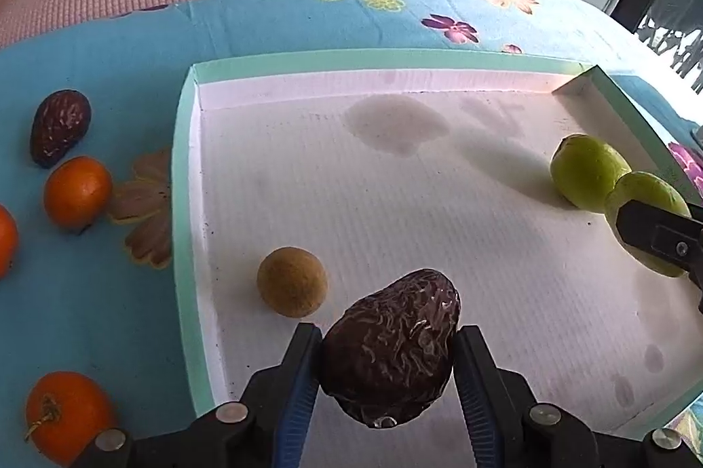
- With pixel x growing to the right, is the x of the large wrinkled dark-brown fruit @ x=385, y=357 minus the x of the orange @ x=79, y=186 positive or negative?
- positive
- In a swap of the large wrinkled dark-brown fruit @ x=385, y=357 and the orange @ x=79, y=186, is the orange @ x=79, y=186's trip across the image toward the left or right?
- right
